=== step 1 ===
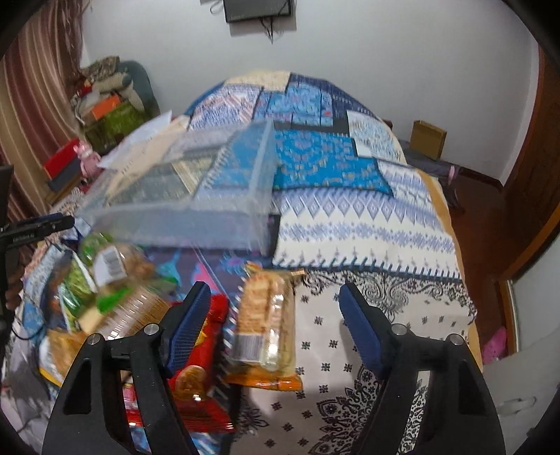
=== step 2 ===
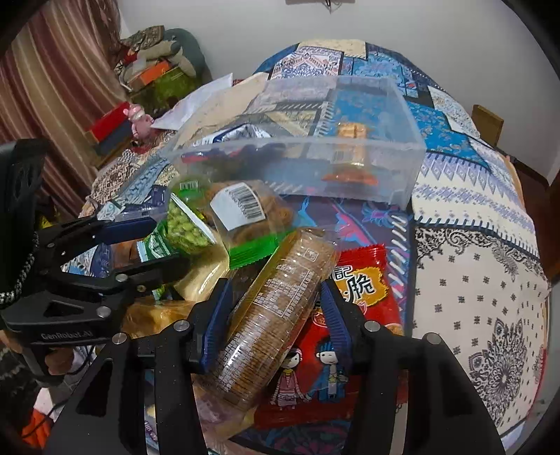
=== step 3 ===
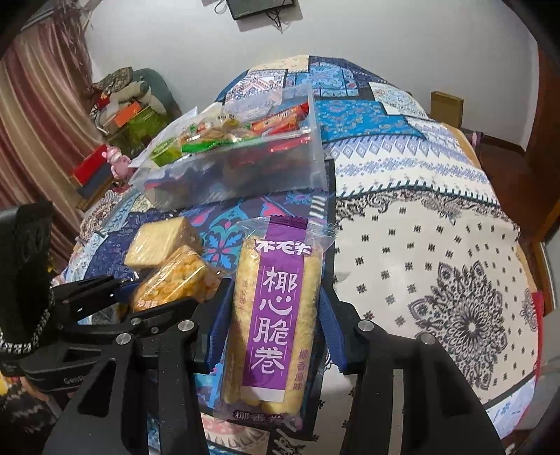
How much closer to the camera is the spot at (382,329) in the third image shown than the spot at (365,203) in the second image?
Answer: 119 mm.
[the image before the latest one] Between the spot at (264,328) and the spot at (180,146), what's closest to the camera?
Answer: The spot at (264,328).
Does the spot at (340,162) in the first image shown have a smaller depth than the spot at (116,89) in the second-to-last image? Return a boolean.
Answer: True
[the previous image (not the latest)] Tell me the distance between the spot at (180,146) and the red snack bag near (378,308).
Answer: 254 mm.
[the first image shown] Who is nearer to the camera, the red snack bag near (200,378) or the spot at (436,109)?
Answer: The red snack bag near (200,378).
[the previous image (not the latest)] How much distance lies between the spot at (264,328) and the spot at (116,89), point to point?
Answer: 2005 mm.
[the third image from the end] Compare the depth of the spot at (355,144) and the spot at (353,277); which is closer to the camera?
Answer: The spot at (353,277).
